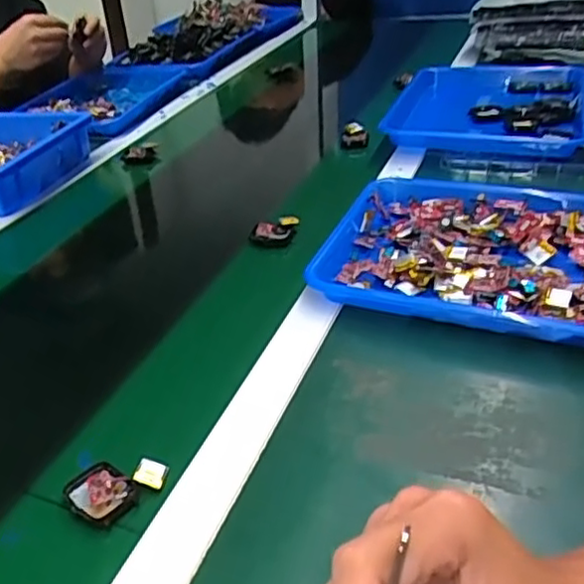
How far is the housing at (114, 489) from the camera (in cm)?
44.4
